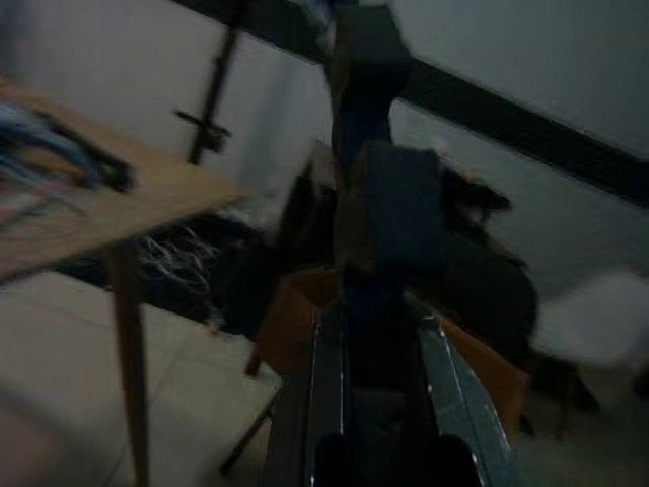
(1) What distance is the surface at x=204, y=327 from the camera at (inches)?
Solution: Its depth is about 58.7 inches.
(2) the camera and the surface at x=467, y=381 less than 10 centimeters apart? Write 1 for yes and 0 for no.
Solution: 1
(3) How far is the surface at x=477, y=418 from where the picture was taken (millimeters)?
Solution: Around 68 millimeters.
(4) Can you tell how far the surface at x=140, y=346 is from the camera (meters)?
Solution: The surface at x=140, y=346 sits about 0.678 meters away.
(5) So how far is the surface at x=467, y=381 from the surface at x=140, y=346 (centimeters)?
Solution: About 70.5 centimeters, straight-line.
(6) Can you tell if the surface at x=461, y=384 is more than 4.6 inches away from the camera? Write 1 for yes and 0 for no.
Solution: 0
